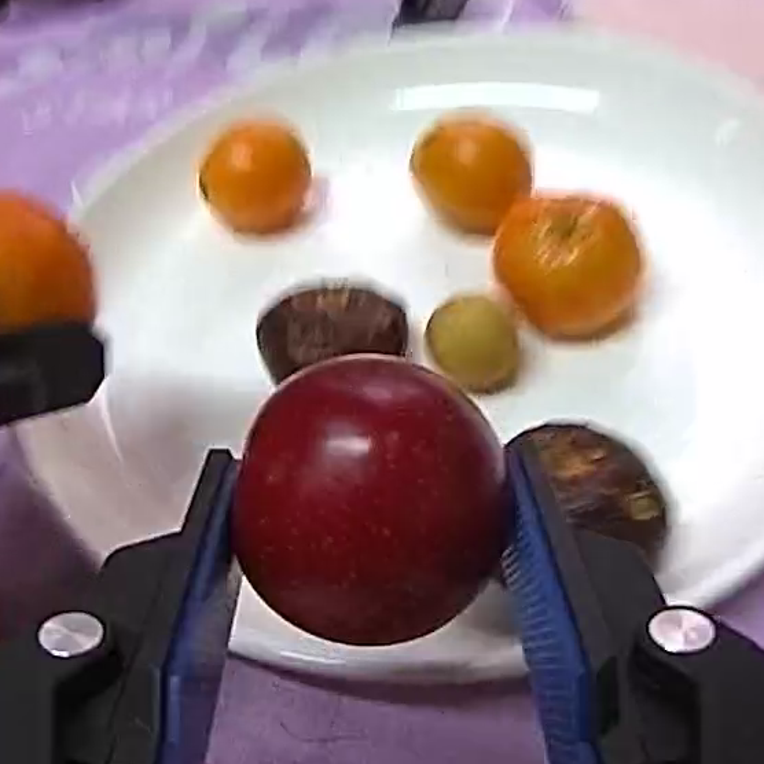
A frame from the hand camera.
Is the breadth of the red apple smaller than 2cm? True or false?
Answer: false
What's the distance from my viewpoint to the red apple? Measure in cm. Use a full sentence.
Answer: From the look of it, the red apple is 9.6cm from the camera.
